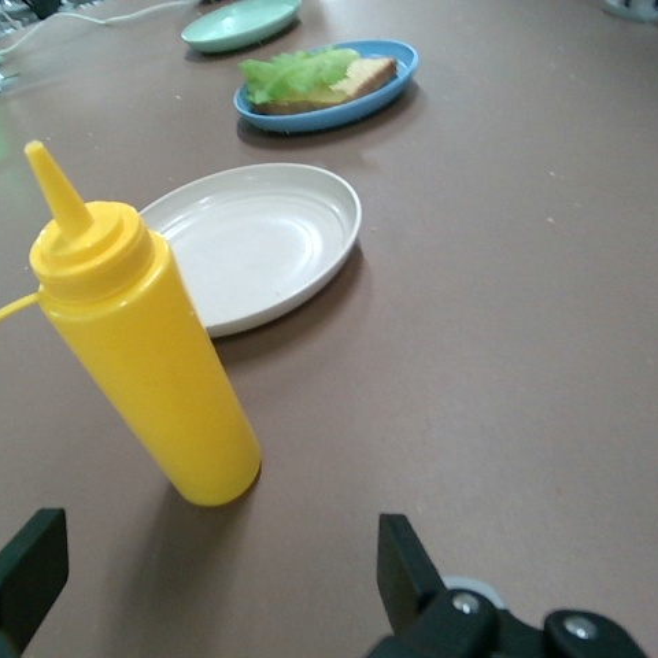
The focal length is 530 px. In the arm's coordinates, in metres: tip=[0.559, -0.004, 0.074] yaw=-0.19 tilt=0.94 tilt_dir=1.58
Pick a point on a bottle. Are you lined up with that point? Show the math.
Bottle: pixel (114, 298)
Where the gripper would land if lowered vertically: (286, 606)
Gap right in the picture: about -0.020 m
Gap up in the picture: about 0.049 m
Picture right, in the arm's axes = (cos(yaw), sin(yaw)) = (cos(-0.19), sin(-0.19)) = (0.982, -0.189)
Picture up, in the arm's axes = (-sin(yaw), cos(yaw)) = (0.189, 0.982)
Move = gap right * picture right + gap up * picture up = -0.020 * (0.982, -0.189) + 0.049 * (0.189, 0.982) = (-0.010, 0.052) m
Goal = tip + move = (0.559, -0.004) + (-0.010, 0.052) = (0.549, 0.048) m
Length of the move = sqrt((-0.010)^2 + 0.052^2) = 0.053 m
Lined up (within 0.02 m)? 0.053 >= 0.02, so no
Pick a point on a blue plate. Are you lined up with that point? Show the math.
Blue plate: pixel (351, 110)
Where the gripper would land if lowered vertically: (286, 606)
Gap right in the picture: about 0.086 m
Gap up in the picture: about 0.431 m
Picture right, in the arm's axes = (cos(yaw), sin(yaw)) = (cos(-0.19), sin(-0.19)) = (0.982, -0.189)
Picture up, in the arm's axes = (-sin(yaw), cos(yaw)) = (0.189, 0.982)
Move = gap right * picture right + gap up * picture up = 0.086 * (0.982, -0.189) + 0.431 * (0.189, 0.982) = (0.166, 0.407) m
Goal = tip + move = (0.559, -0.004) + (0.166, 0.407) = (0.725, 0.403) m
Length of the move = sqrt(0.166^2 + 0.407^2) = 0.440 m
Lined up (within 0.02 m)? 0.440 >= 0.02, so no
